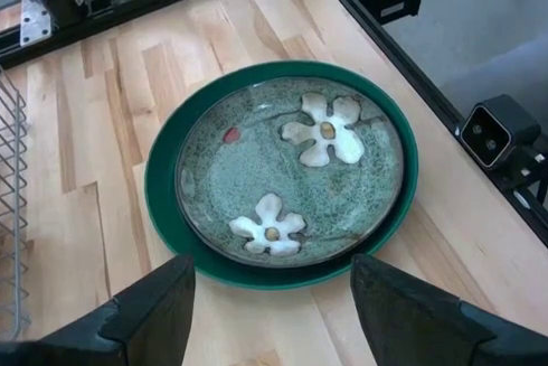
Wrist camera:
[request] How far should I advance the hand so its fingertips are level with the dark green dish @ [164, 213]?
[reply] Only counting the approach direction, the dark green dish @ [164, 213] is forward of the fingertip plane by 21.0 cm.
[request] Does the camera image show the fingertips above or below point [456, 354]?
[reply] In the camera image, the fingertips are above point [456, 354].
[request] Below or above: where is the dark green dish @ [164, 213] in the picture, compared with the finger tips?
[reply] The dark green dish @ [164, 213] appears above the finger tips in the picture.
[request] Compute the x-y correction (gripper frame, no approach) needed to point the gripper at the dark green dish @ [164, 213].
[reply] In gripper coordinates, pointing the fingers straight at the dark green dish @ [164, 213] calls for a shift of 8.0 cm left and 6.4 cm down.
